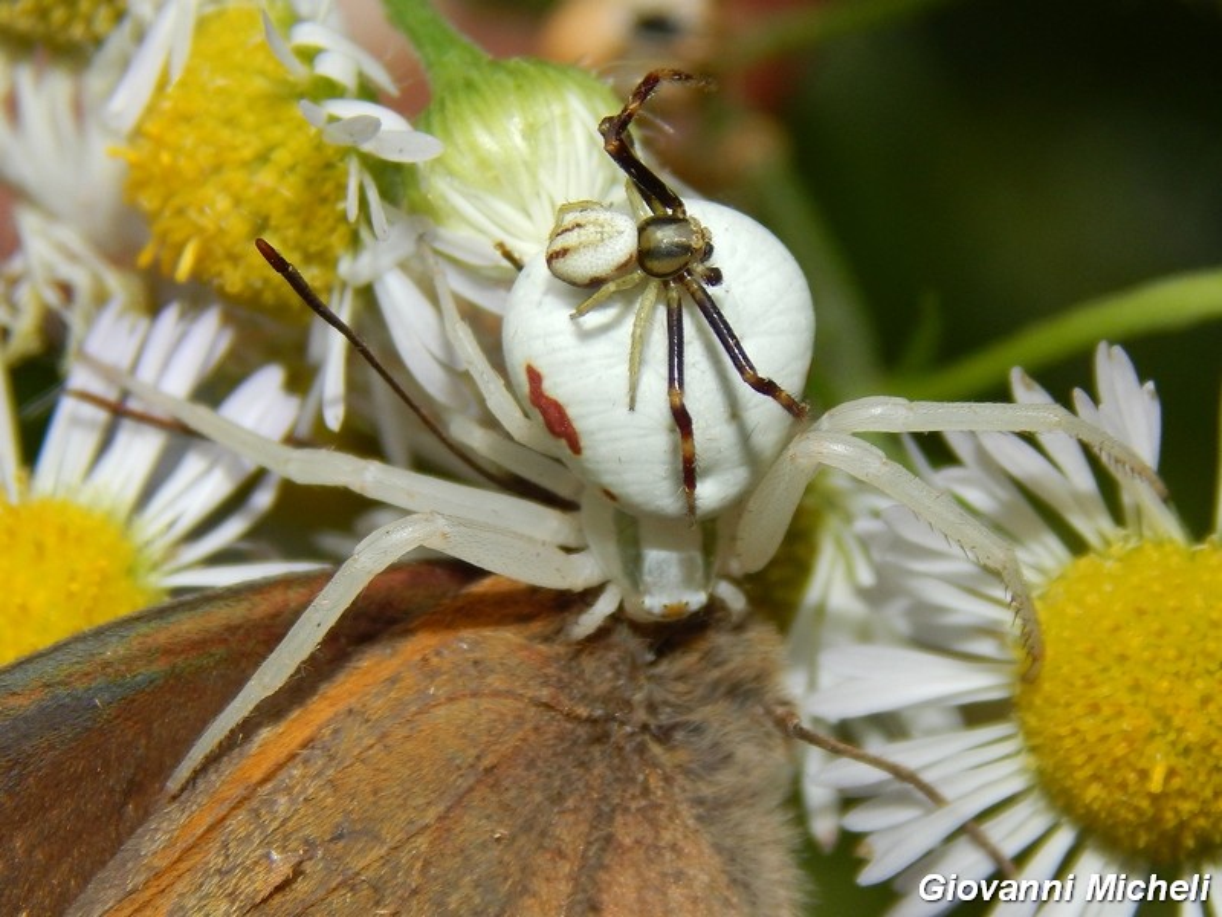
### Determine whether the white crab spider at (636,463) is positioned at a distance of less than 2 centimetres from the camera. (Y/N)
N

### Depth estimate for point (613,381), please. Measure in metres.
About 0.046 metres from the camera.

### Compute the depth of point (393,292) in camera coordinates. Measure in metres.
Maybe 0.052 metres.

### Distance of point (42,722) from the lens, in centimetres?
Around 4.5 centimetres.

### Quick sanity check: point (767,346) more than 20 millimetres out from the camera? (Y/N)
Y

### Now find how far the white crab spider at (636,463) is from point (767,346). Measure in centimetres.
~0.4 centimetres

